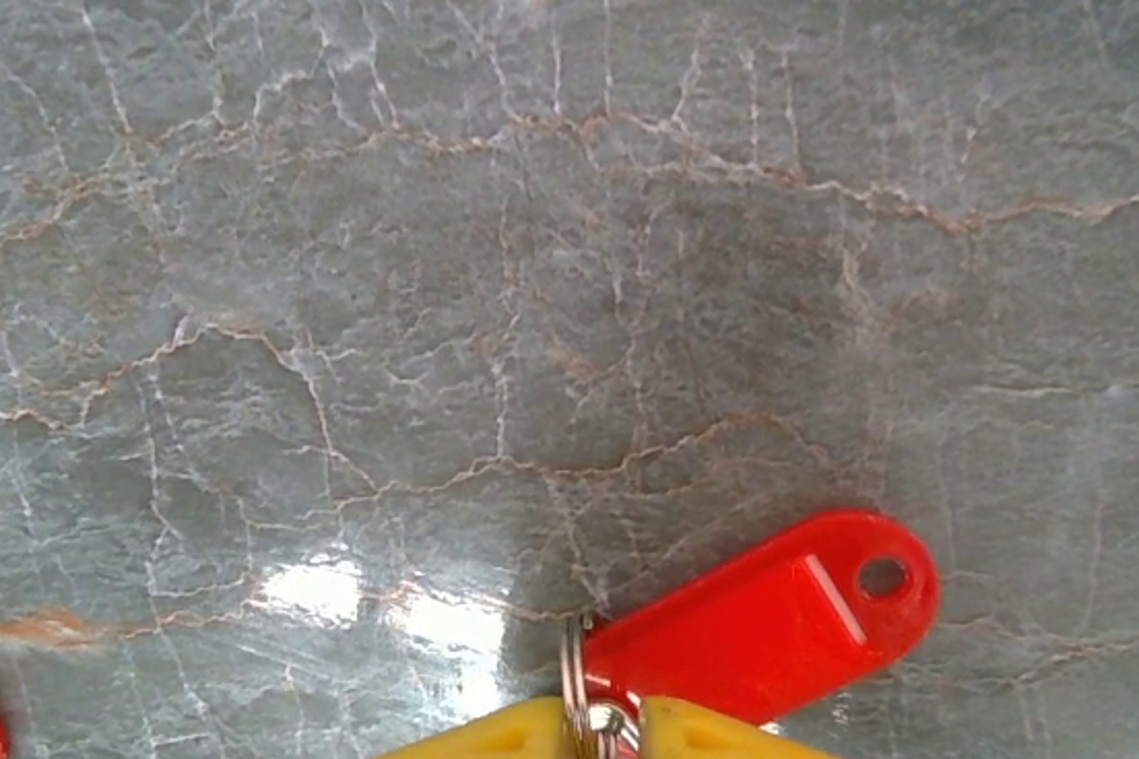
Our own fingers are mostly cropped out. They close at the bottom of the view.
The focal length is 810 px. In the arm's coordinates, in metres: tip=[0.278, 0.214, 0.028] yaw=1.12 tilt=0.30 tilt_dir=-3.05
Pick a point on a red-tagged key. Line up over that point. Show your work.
Red-tagged key: at (772, 613)
Where the gripper would land: (621, 686)
Offset right in the image ≈ 0.018 m
Offset up in the image ≈ 0.011 m
Image right, in the arm's axes = (cos(yaw), sin(yaw)) = (cos(1.12), sin(1.12)) = (0.436, 0.900)
Image up, in the arm's axes = (-sin(yaw), cos(yaw)) = (-0.900, 0.436)
Move = offset right × image right + offset up × image up = 0.018 × (0.436, 0.900) + 0.011 × (-0.900, 0.436) = (-0.002, 0.021) m
New position = tip + move = (0.278, 0.214) + (-0.002, 0.021) = (0.276, 0.235) m
Distance to move = √((-0.002)² + 0.021²) = 0.021 m
Lined up before moving (within 0.02 m)? 0.021 ≥ 0.02, so no
